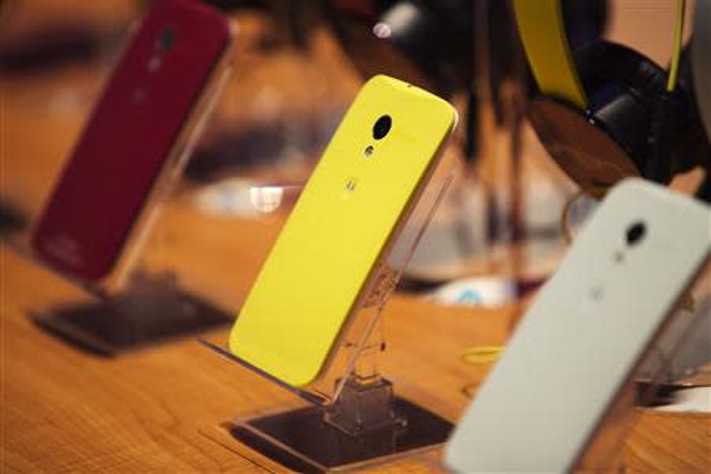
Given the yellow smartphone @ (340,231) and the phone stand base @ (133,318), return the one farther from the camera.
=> The phone stand base.
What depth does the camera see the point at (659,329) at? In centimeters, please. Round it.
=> Approximately 73 cm.
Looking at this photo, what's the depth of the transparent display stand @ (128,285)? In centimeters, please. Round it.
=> Approximately 101 cm.
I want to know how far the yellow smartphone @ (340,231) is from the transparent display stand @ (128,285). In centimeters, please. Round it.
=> Approximately 22 cm.
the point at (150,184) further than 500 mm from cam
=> Yes.
